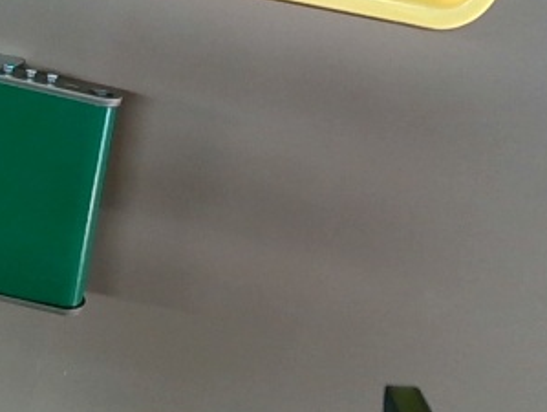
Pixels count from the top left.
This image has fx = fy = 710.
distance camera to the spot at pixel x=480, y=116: 0.52 m
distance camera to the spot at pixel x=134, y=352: 0.59 m
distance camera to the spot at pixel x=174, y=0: 0.49 m
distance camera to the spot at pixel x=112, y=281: 0.57 m
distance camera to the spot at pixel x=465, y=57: 0.50 m
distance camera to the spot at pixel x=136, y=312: 0.58 m
